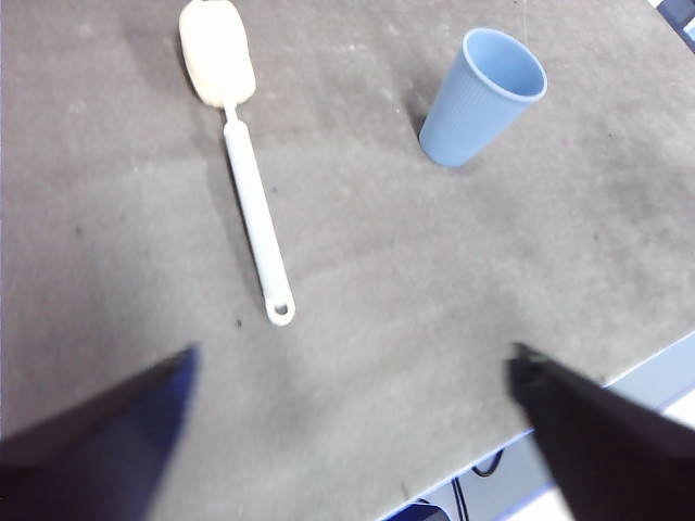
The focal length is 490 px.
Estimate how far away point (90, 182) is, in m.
0.350
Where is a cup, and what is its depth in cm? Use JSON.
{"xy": [474, 80], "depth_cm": 40.8}
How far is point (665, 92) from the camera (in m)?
0.744
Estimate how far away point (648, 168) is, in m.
0.627
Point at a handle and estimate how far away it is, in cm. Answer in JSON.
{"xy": [240, 149], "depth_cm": 38.8}
